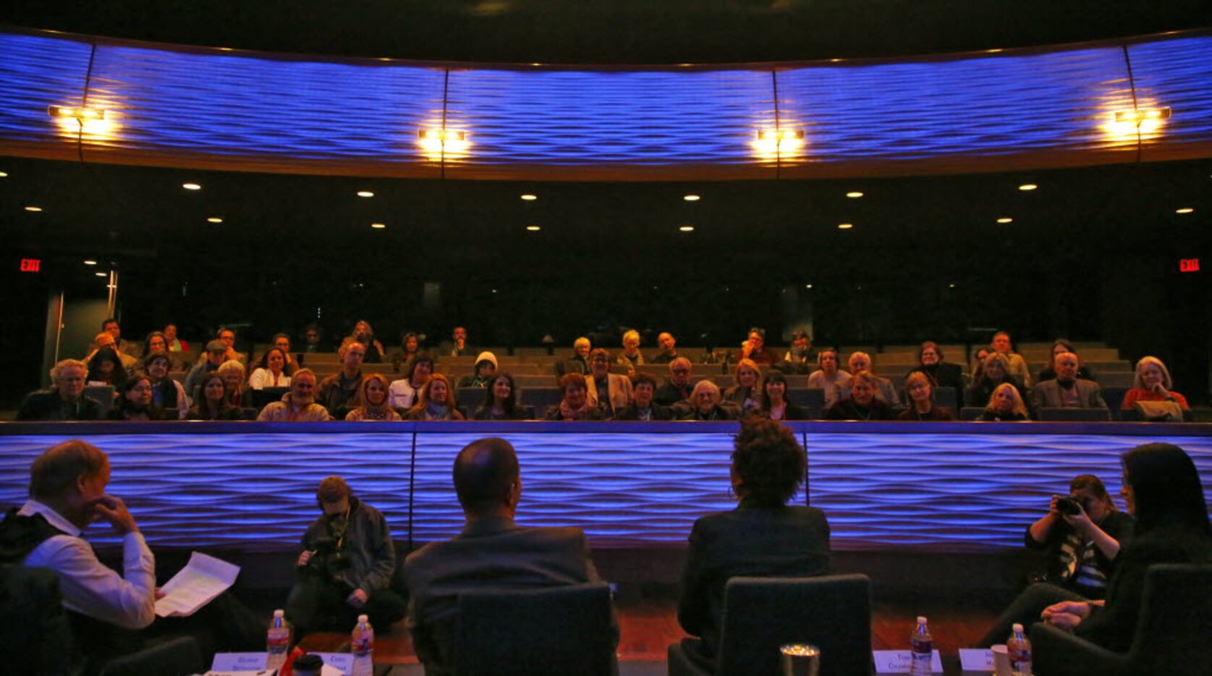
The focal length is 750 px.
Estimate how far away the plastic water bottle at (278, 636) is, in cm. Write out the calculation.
Opposite edges: (278, 609), (277, 671)
Physical span ≈ 18.1 cm
Apparent span = √((278 − 277)² + (671 − 609)²) = 62 px
Distance = focal length × physical span ÷ apparent span = 750 × 18.1 ÷ 62 = 219.0 cm
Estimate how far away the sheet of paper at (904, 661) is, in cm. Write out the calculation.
Opposite edges: (874, 663), (941, 662)
Physical span ≈ 23.1 cm
Apparent span = √((941 − 874)² + (663 − 662)²) = 67 px
Distance = focal length × physical span ÷ apparent span = 750 × 23.1 ÷ 67 = 258.6 cm
